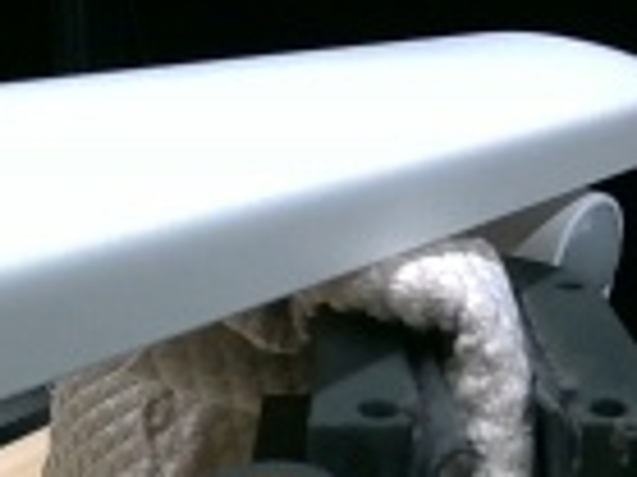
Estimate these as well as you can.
1. For this image, is the surface at (483,305) less than 4 centimeters away from the camera? (Y/N)
N
2. is the surface at (20,43) further away than 100 centimeters from cam
(Y/N)
Y
3. quick q: the surface at (543,295) farther from cam than the surface at (620,29)? (Y/N)
N
4. Estimate how far from the lens the surface at (469,314) is. Give it in cm. No need to be exact. Just the number.
9
